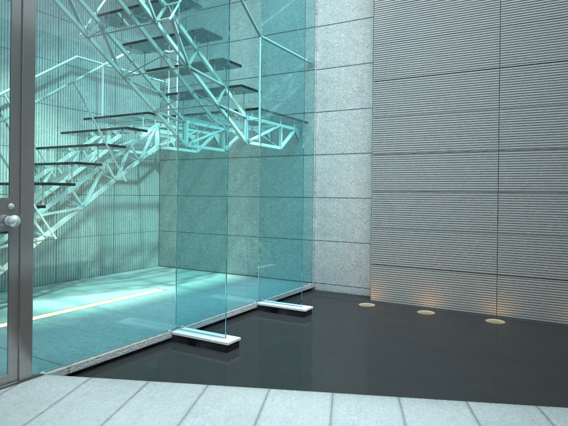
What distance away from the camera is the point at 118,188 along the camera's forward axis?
262 centimetres

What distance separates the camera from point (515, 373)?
98.0 inches

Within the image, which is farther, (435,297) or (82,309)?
(435,297)

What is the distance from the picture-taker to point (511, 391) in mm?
2254

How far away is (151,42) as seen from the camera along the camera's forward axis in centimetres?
282

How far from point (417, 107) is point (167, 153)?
2117mm

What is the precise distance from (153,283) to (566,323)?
112 inches

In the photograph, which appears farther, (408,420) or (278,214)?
(278,214)

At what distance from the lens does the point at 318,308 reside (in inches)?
153

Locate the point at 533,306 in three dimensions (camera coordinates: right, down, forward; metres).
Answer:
(1.81, 0.80, 3.56)

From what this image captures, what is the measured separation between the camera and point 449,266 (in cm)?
386

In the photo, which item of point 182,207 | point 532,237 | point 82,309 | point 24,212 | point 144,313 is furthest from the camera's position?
point 532,237

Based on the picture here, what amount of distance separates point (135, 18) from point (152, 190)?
96 centimetres

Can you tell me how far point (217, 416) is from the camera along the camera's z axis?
1833 millimetres

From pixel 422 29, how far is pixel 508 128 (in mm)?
1056

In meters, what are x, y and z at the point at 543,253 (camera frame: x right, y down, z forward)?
(1.87, 0.42, 3.54)

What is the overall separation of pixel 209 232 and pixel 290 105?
4.27ft

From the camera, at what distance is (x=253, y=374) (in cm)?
244

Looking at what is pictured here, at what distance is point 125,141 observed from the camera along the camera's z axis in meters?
2.66

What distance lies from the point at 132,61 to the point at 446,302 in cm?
289

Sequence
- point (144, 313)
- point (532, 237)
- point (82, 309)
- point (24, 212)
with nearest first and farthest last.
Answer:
1. point (24, 212)
2. point (82, 309)
3. point (144, 313)
4. point (532, 237)

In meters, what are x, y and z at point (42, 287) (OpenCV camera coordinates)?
(-1.10, 0.42, 2.25)

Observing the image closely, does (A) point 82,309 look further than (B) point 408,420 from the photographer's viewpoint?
Yes
